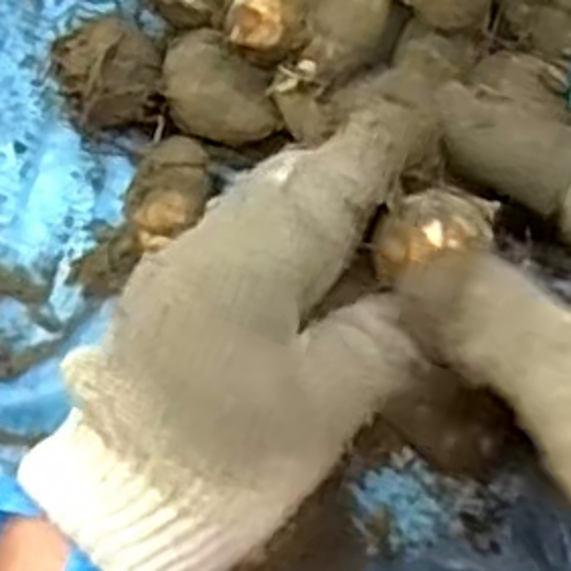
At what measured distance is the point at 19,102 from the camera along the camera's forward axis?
502 mm

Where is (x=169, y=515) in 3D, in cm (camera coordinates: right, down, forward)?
(-2.8, 5.6, 30.4)

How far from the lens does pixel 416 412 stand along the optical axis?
0.433 metres

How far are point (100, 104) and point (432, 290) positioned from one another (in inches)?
8.05

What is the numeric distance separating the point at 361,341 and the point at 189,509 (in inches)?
2.38

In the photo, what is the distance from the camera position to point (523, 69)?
1.445 ft

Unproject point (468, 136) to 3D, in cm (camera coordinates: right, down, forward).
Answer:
(5.2, -4.2, 32.7)

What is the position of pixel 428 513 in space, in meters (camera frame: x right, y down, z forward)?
(0.055, 0.087, 0.460)

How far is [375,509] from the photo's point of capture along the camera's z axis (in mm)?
461

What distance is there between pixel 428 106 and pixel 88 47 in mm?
180

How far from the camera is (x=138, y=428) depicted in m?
0.303

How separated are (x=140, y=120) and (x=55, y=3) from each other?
0.080 meters

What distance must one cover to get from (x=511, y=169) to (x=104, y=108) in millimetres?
194

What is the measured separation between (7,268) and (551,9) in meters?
0.241

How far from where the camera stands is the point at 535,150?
317 mm

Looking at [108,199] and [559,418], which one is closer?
[559,418]

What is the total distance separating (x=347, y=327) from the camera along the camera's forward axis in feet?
1.053

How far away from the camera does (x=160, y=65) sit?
0.464m

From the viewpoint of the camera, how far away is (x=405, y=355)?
0.321 m
